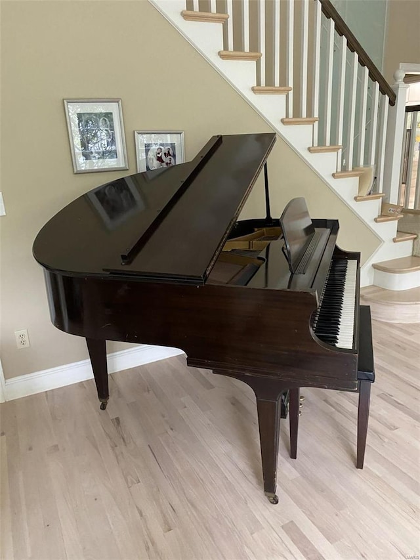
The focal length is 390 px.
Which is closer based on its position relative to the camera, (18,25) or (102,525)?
(102,525)

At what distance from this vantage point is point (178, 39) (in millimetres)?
2311

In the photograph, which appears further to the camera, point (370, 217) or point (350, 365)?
point (370, 217)

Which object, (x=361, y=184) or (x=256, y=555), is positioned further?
(x=361, y=184)

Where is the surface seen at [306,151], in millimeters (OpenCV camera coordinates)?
(708, -942, 2893)

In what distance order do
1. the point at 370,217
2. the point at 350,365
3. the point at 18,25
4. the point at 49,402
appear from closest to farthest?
1. the point at 350,365
2. the point at 18,25
3. the point at 49,402
4. the point at 370,217

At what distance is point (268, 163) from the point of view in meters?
2.80

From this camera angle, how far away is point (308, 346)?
1.27 meters

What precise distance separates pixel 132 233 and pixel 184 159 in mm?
1067

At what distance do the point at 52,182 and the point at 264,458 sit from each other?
5.85 feet

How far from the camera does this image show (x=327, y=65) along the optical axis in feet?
9.66

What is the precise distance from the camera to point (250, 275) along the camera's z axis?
148 centimetres

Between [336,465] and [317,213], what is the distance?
1956mm

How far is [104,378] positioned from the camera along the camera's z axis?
216 cm

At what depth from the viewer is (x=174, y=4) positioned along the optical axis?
2238 millimetres

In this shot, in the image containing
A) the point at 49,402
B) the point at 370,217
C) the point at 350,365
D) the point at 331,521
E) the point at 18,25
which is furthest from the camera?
the point at 370,217

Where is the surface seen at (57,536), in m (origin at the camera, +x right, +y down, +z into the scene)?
(-0.58, 0.98, 1.50)

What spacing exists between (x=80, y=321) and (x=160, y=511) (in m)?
0.83

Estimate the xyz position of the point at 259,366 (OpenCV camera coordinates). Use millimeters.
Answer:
(171, 298, 1354)

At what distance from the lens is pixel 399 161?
3416mm

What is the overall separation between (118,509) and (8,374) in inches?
45.8

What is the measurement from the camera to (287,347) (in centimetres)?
130

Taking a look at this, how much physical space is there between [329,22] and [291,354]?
267 centimetres
